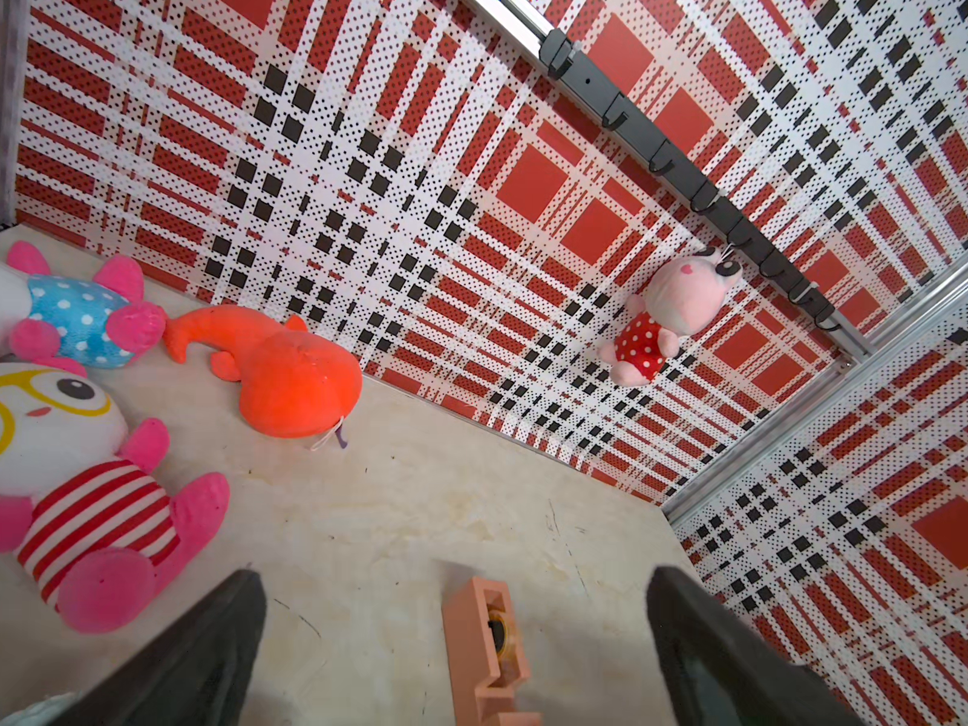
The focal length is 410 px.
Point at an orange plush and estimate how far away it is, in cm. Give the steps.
Pixel: (300, 376)
Endpoints: (189, 312), (343, 419)
Apparent span = sqrt((343 - 189)^2 + (419 - 312)^2) = 188 px
True span ≈ 20.1 cm
Distance from the camera = focal length * true span / apparent span = 410 * 20.1 / 188 = 43.8 cm
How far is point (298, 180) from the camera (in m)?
0.500
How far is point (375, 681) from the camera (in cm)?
32.9
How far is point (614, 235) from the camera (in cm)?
58.0
